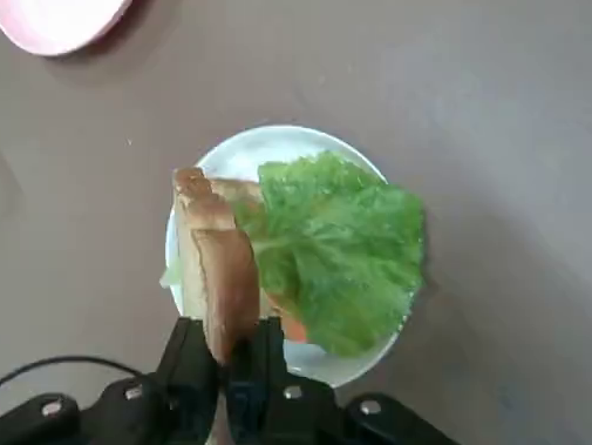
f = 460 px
Since the green lettuce leaf at pixel (337, 234) won't move, the small white plate at pixel (239, 155) must go to the right in the image to meet it.
Considering only the image's vertical axis, the way the green lettuce leaf at pixel (337, 234) lies from the small white plate at pixel (239, 155) is down.
